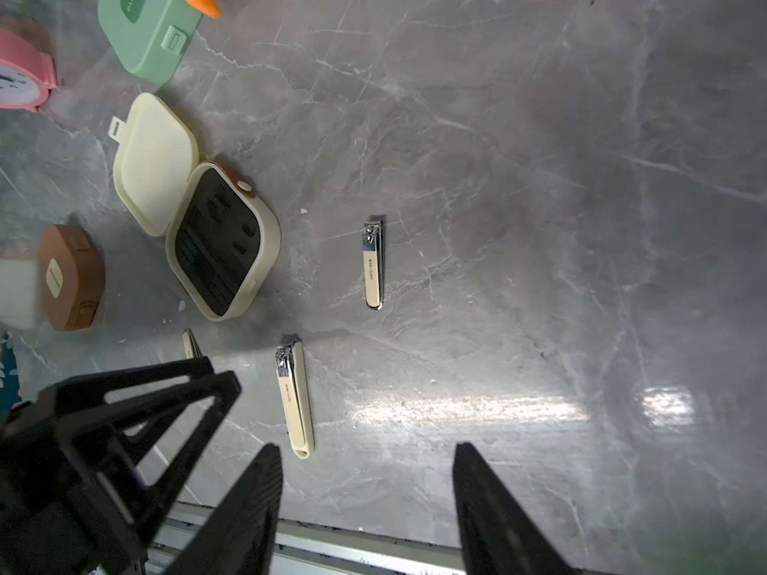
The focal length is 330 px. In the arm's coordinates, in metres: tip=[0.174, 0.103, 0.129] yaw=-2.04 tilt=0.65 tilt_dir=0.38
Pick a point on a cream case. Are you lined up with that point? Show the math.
Cream case: pixel (156, 161)
Going straight down, the gripper lands at: (453, 355)
Offset right in the picture ~ -0.297 m
Offset up in the picture ~ 0.148 m
Picture right, in the arm's axes = (cos(yaw), sin(yaw)) = (cos(-2.04), sin(-2.04)) = (-0.452, -0.892)
Picture up, in the arm's axes = (-sin(yaw), cos(yaw)) = (0.892, -0.452)
Move = offset right * picture right + offset up * picture up = -0.297 * (-0.452, -0.892) + 0.148 * (0.892, -0.452) = (0.266, 0.198) m
Goal = tip + move = (0.174, 0.103) + (0.266, 0.198) = (0.440, 0.301) m
Distance to move = sqrt(0.266**2 + 0.198**2) = 0.332 m
Lined up (within 0.02 m)? 0.332 >= 0.02, so no
